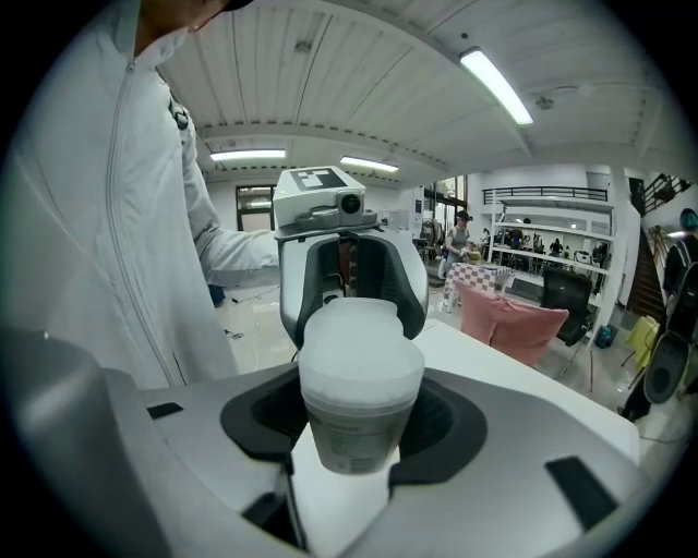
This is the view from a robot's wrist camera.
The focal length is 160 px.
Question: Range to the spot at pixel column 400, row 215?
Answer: 5.15m

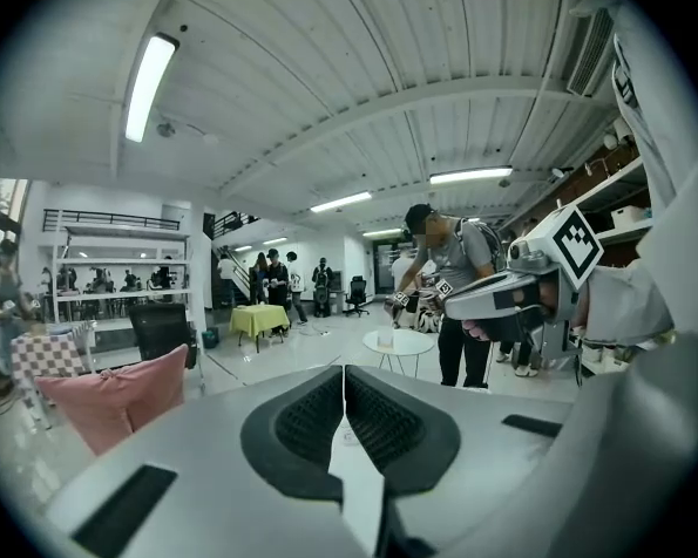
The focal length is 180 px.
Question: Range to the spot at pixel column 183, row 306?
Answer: 1.17m

